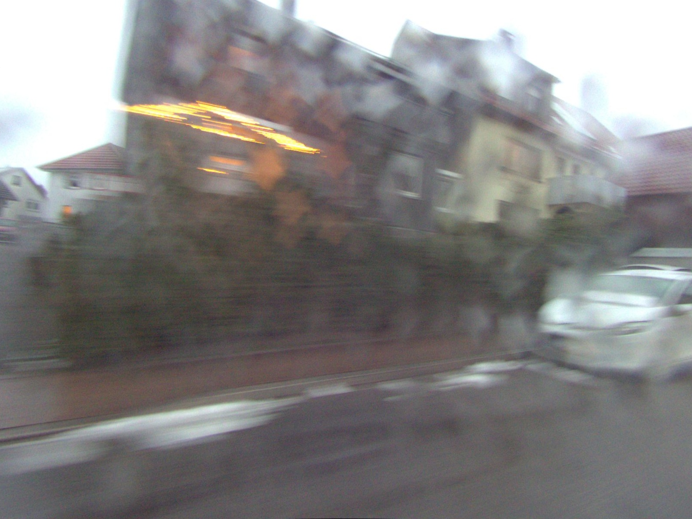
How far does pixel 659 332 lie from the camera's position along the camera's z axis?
560 centimetres

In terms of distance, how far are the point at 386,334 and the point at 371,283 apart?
0.95 meters

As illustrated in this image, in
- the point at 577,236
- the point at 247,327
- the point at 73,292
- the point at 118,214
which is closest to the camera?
the point at 73,292

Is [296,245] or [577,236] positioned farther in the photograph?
[577,236]

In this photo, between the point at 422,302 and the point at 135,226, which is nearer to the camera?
the point at 135,226

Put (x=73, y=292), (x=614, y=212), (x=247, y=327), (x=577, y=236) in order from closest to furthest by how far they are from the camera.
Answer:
(x=73, y=292), (x=247, y=327), (x=577, y=236), (x=614, y=212)

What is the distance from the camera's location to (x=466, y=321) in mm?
8593

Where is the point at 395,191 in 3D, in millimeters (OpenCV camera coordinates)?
(1410, -1846, 12055)

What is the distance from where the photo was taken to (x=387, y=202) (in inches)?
465

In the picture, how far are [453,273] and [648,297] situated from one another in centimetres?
314

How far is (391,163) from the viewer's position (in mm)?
12099

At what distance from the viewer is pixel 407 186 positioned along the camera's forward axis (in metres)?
12.4

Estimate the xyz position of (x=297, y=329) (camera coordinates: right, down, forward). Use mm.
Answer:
(-746, 1035, 6526)

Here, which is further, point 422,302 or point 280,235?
point 422,302

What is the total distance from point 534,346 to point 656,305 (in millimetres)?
1643

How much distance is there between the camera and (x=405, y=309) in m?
7.67

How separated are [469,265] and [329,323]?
3173mm

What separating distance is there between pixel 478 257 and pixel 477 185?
28.5 feet

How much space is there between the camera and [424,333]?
772 centimetres

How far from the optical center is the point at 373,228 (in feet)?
24.2

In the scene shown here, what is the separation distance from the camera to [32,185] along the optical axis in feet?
184

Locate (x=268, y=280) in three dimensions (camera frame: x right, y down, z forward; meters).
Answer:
(-1.11, 0.29, 6.12)

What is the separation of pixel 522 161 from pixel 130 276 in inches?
337
